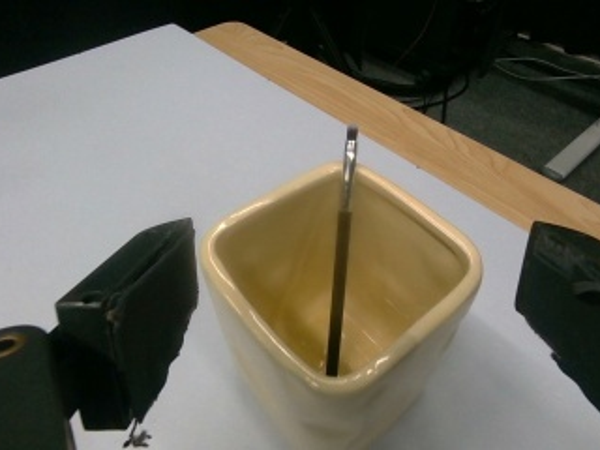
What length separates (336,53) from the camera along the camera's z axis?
4.769 ft

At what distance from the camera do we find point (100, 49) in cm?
49.8

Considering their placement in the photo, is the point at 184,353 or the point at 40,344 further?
the point at 184,353

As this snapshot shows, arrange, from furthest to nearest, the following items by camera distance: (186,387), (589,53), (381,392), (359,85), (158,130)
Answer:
(589,53) → (359,85) → (158,130) → (186,387) → (381,392)

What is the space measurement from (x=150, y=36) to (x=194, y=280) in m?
0.523

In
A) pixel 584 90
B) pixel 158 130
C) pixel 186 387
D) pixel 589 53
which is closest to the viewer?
pixel 186 387

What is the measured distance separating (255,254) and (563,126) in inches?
65.38

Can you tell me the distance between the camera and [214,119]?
39.7 centimetres

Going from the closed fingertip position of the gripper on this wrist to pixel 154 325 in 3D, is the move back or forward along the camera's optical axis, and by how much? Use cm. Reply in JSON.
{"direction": "back", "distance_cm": 3.7}

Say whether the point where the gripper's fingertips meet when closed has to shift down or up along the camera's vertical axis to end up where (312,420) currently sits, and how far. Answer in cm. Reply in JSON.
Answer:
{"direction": "down", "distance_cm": 5.3}

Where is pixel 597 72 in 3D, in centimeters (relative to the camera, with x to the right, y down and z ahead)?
(128.4, -66.0, 169.9)

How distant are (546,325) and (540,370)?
0.180m

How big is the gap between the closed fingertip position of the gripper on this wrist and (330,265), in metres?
0.108

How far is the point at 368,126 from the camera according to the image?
42.0 centimetres

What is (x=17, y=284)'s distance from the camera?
10.69 inches

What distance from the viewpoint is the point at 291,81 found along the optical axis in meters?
0.482

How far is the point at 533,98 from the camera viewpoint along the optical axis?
1582 millimetres

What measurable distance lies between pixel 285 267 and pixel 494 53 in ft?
5.950

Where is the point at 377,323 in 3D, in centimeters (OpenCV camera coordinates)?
(4.4, 5.6, 22.8)

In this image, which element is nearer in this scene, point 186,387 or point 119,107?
point 186,387

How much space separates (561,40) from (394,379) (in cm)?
221.9

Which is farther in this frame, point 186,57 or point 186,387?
point 186,57

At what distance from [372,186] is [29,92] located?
1.388 ft

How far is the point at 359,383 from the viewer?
0.374 ft

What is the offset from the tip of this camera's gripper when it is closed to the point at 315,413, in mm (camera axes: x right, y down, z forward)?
(-8, 49, 12)

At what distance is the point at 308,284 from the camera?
0.732ft

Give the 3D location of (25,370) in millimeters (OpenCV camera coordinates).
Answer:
(-38, 20, 57)
